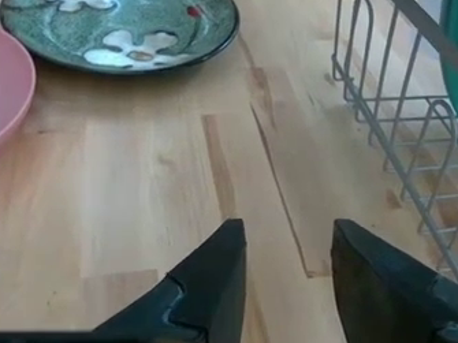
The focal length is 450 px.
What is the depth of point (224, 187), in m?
0.31
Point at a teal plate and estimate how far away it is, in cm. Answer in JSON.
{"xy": [110, 15], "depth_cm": 42.7}
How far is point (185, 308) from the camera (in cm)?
6.4
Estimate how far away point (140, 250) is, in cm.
26.6
